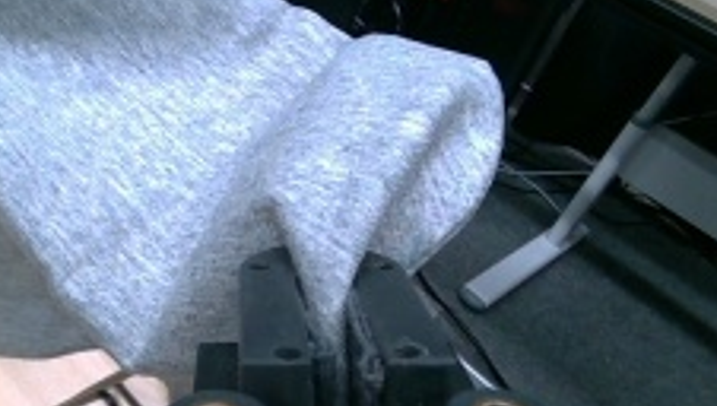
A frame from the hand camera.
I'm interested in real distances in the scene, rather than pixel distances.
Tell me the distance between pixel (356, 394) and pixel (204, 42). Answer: 12.0 centimetres.
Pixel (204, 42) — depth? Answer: 17.7 centimetres.
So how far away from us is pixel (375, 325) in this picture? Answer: 8.5 centimetres.
